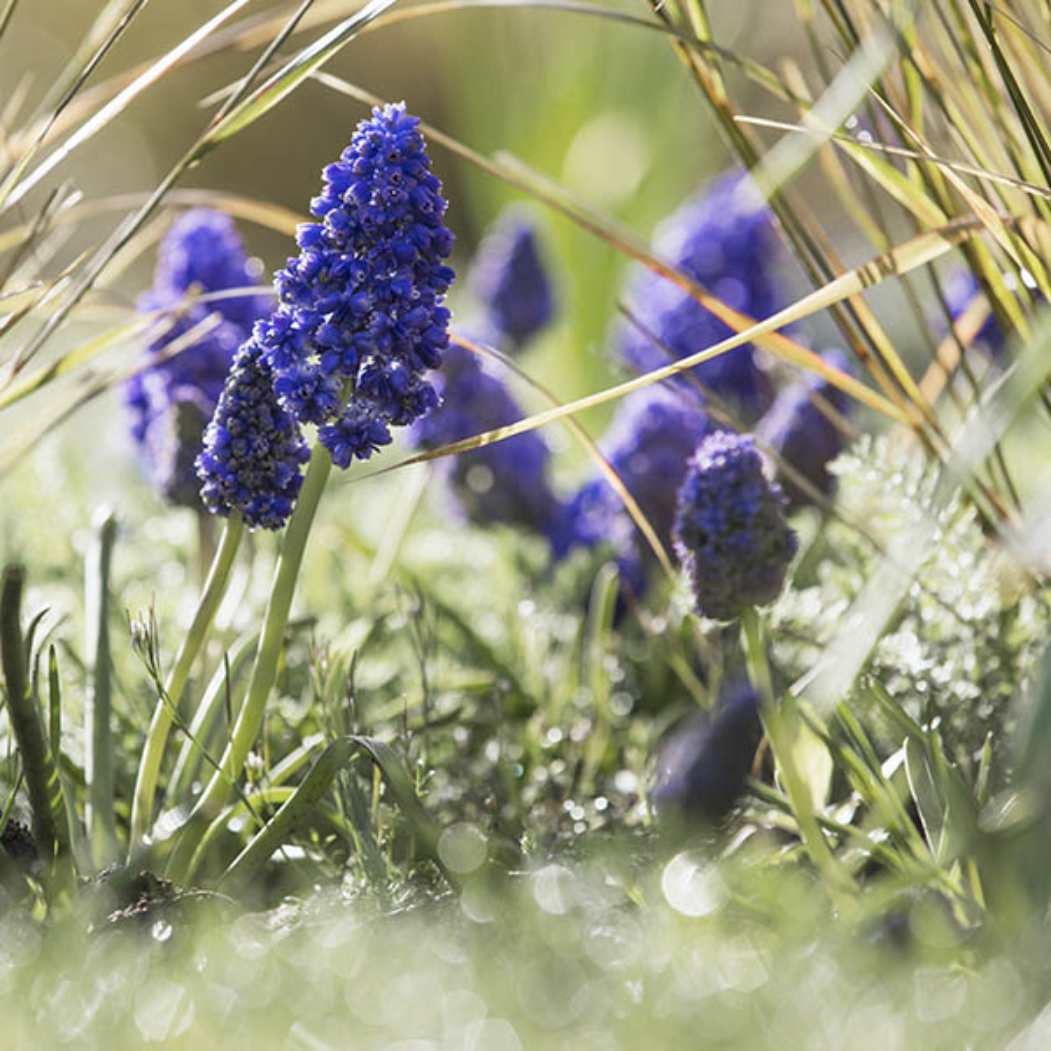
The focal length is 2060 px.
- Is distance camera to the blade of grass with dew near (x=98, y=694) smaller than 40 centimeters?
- yep
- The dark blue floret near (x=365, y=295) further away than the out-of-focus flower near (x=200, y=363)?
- nope
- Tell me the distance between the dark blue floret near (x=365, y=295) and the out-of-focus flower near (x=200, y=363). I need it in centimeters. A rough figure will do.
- 13 centimeters
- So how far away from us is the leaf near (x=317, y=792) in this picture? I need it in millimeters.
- 284 millimeters
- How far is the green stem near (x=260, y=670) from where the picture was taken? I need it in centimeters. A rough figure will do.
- 29 centimeters
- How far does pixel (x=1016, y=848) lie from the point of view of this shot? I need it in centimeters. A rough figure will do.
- 25 centimeters
